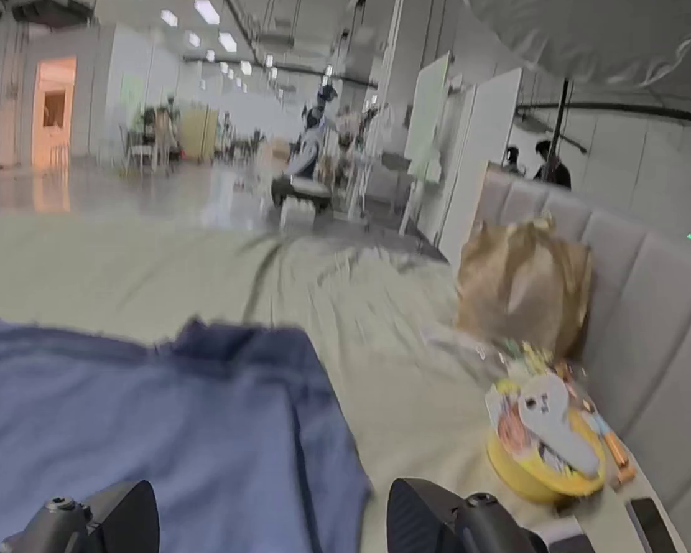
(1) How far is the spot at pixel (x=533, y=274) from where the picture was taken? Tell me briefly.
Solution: The depth of the spot at pixel (x=533, y=274) is 62.5 cm.
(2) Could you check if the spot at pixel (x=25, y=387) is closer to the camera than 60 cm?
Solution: yes
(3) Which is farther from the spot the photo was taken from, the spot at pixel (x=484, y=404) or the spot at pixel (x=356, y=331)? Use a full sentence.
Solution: As for the spot at pixel (x=484, y=404) and the spot at pixel (x=356, y=331), the farther away is the spot at pixel (x=356, y=331).
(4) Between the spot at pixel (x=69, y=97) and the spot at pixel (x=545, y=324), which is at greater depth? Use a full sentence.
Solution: Between the spot at pixel (x=69, y=97) and the spot at pixel (x=545, y=324), the more distant from the lens is the spot at pixel (x=69, y=97).
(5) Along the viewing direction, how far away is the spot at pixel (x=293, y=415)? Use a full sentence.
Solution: The camera sees the spot at pixel (x=293, y=415) at a depth of 36.4 cm.
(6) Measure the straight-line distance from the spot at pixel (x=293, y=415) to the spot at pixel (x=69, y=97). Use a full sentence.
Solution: From the spot at pixel (x=293, y=415) to the spot at pixel (x=69, y=97) it is 781.9 cm.
